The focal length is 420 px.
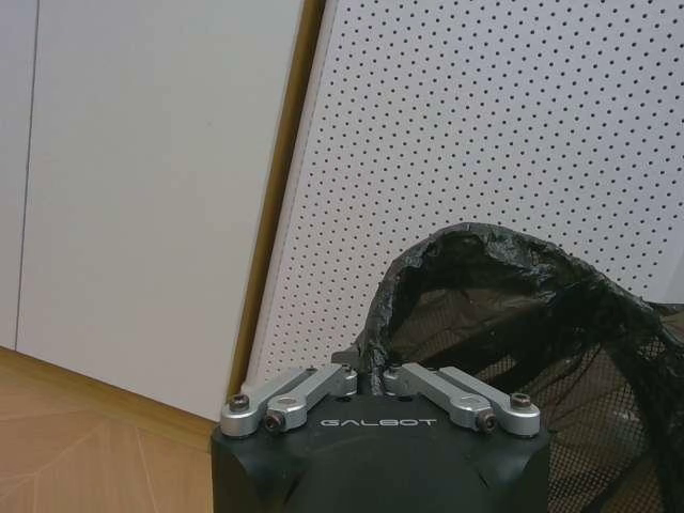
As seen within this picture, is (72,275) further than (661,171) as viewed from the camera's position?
Yes

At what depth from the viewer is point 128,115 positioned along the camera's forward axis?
2.065ft

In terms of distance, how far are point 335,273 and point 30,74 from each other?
0.57 m

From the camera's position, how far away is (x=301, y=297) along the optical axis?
65.7cm

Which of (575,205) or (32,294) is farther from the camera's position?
(32,294)

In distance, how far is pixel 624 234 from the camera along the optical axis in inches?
21.74

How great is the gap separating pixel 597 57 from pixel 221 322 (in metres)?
0.64

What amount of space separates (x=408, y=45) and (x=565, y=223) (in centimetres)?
32.1

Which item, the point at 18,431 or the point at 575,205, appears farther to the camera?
the point at 18,431

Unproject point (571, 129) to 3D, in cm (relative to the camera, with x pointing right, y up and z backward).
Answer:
(29.2, 17.3, -54.4)

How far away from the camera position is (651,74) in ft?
1.69

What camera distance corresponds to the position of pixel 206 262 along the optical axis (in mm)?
652

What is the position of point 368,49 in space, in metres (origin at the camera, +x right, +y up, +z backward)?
(0.030, 0.293, -0.575)

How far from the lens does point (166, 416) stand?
0.75 m

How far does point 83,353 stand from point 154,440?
0.20 metres

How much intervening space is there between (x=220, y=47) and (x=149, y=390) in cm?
56.2

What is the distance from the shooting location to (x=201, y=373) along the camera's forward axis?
69.1 cm

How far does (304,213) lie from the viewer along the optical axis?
634 mm

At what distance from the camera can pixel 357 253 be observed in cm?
62.8

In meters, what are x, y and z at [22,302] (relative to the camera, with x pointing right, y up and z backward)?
(-0.567, -0.071, -0.726)

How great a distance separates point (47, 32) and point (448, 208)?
65.7 cm
